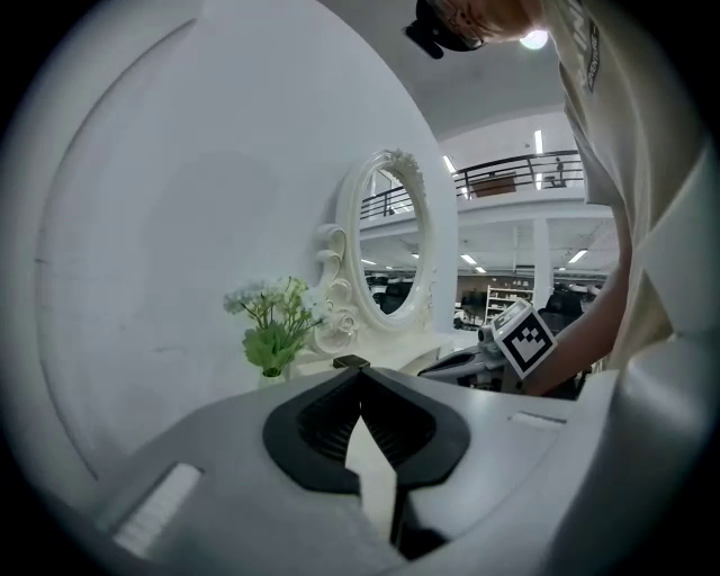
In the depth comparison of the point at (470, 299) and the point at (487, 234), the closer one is the point at (487, 234).
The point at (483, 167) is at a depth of 2.88 metres.
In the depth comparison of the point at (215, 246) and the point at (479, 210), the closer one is the point at (215, 246).
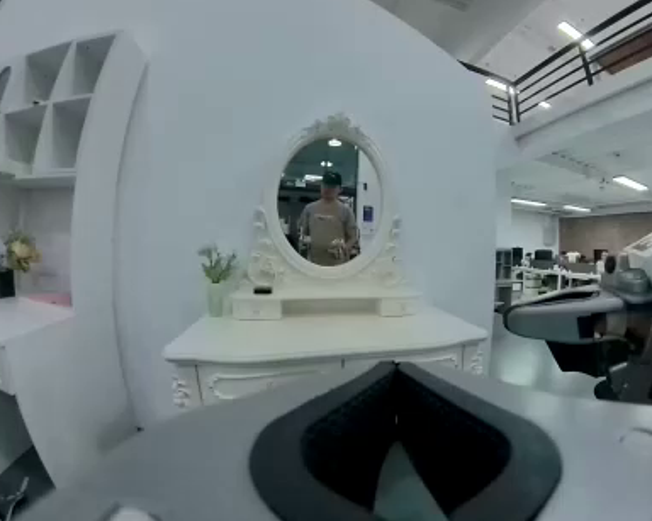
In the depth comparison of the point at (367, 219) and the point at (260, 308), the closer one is the point at (260, 308).
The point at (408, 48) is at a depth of 1.14 metres.
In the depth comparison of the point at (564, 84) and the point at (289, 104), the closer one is the point at (289, 104).
